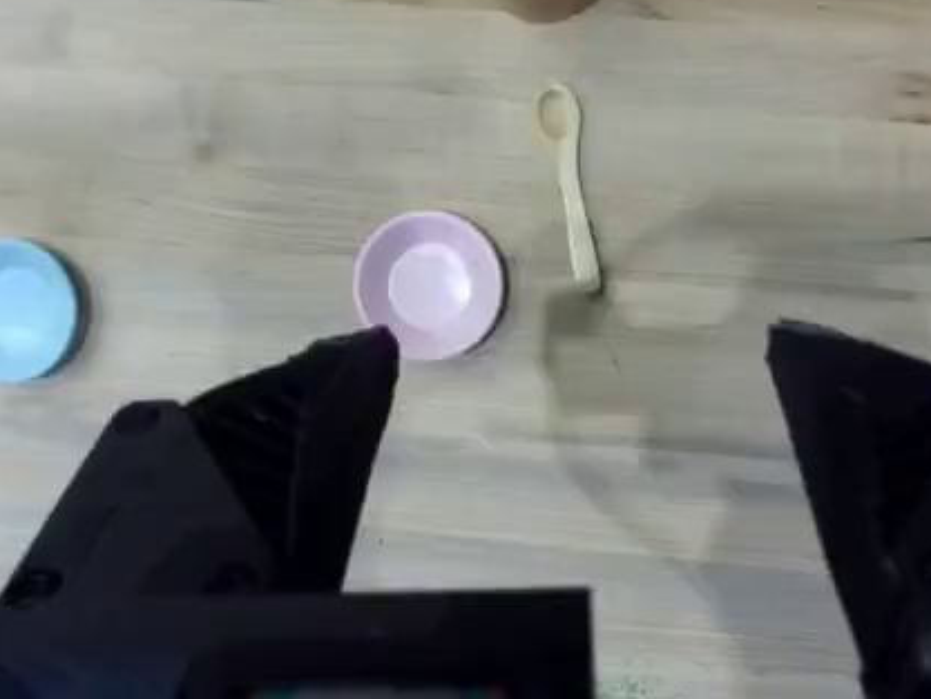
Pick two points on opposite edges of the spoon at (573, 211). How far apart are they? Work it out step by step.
Physical size ≈ 11.0 cm
Edges: (555, 83), (584, 289)
Apparent size = √((584 − 555)² + (289 − 83)²) = 208 px
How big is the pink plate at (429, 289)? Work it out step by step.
Physical size ≈ 7.8 cm
Edges: (356, 285), (503, 285)
Apparent size = 503 − 356 = 147 px
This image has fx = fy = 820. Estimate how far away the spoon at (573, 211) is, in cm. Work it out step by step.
Depth = focal length × physical size / apparent size = 820 × 11.0 / 208 = 43.4 cm
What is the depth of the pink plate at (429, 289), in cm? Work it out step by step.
Depth = focal length × physical size / apparent size = 820 × 7.8 / 147 = 43.5 cm
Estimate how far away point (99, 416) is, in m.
0.457
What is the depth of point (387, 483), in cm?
44.6
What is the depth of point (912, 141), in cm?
41.8
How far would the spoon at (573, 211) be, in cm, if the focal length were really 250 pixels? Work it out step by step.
Depth = focal length × physical size / apparent size = 250 × 11.0 / 208 = 13.2 cm
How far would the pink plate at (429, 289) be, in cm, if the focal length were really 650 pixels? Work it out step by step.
Depth = focal length × physical size / apparent size = 650 × 7.8 / 147 = 34.5 cm
